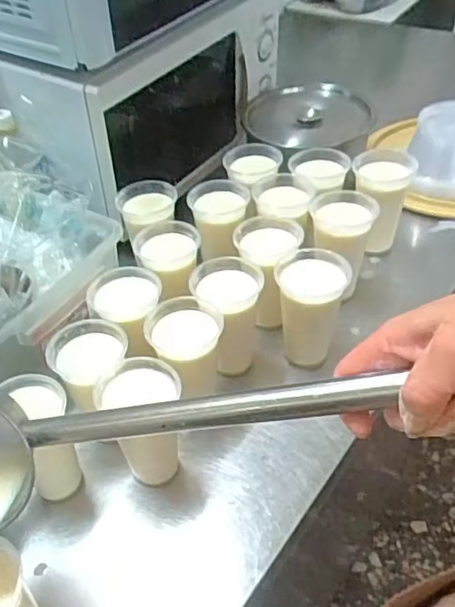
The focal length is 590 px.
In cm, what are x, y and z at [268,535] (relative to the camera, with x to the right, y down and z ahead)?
(4.3, 24.4, 60.1)

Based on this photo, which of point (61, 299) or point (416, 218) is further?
point (416, 218)

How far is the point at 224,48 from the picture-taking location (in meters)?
1.02

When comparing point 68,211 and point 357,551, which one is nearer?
point 68,211

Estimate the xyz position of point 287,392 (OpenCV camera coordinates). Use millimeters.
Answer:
(36, 55, 359)

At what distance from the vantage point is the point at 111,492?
66.2 centimetres

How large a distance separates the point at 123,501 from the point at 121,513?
1.4 cm

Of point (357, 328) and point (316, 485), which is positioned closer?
point (316, 485)

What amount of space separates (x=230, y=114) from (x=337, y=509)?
96.3 centimetres

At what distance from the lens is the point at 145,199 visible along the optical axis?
85.1 centimetres

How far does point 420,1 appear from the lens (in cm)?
184.5

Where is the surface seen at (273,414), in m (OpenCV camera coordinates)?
(0.028, 0.069, 0.359)

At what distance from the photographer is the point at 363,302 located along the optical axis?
2.887 ft

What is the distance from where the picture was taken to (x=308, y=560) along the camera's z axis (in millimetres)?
1378

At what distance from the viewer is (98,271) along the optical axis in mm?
750

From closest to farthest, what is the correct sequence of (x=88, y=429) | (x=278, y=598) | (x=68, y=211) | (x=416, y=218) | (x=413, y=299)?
1. (x=88, y=429)
2. (x=68, y=211)
3. (x=413, y=299)
4. (x=416, y=218)
5. (x=278, y=598)

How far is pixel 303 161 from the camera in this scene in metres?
0.93

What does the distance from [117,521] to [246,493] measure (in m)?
0.15

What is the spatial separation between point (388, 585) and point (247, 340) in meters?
0.88

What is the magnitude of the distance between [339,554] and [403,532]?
0.17 m

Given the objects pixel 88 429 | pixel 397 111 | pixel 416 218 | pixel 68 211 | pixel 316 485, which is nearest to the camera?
pixel 88 429

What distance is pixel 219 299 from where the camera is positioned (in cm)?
68.8

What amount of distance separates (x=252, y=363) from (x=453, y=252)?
40.4cm
